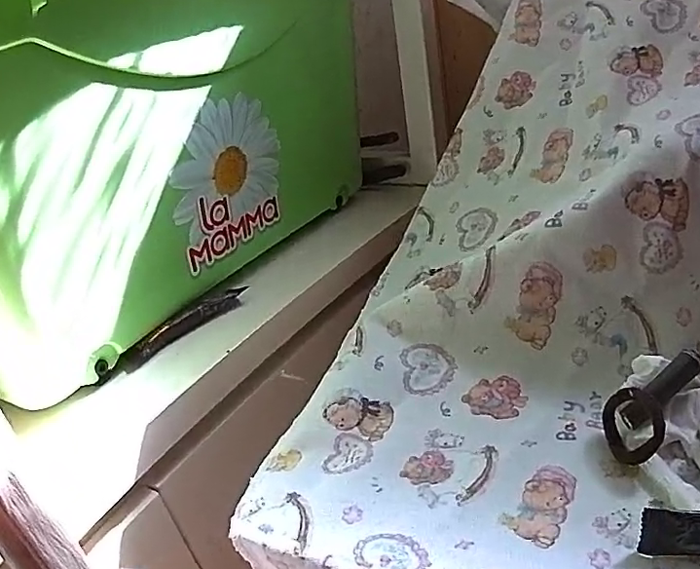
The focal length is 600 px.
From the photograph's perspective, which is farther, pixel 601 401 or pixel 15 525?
pixel 601 401

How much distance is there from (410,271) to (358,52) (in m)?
0.298

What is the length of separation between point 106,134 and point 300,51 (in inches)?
7.80

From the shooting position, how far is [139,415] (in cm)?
32.4

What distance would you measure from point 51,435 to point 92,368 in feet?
0.169

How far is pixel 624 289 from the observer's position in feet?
1.020

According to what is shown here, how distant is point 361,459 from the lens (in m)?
0.285

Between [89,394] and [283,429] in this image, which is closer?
[89,394]

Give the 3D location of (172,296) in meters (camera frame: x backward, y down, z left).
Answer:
(-0.399, 0.005, 0.121)

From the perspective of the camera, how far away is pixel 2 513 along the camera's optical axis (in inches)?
9.03

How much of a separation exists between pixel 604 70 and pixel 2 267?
39.0 centimetres

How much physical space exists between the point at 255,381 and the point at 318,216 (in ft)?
0.698

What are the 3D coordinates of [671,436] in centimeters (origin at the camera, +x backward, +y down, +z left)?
(-25.2, 6.9, -15.4)

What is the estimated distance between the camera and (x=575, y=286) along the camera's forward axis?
0.320 m

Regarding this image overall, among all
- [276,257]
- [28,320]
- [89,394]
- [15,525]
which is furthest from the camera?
[276,257]

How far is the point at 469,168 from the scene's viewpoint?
44.0 centimetres

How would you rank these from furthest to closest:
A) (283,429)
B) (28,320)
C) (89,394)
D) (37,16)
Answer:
(283,429) → (89,394) → (28,320) → (37,16)

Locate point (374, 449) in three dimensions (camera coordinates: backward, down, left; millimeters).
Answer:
(-289, 82, -12)

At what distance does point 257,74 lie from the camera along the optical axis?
0.423 meters

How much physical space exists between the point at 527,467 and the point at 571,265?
0.118 meters

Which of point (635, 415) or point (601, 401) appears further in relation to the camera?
point (601, 401)

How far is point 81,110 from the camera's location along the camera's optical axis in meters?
0.302

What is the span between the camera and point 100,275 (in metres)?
0.342
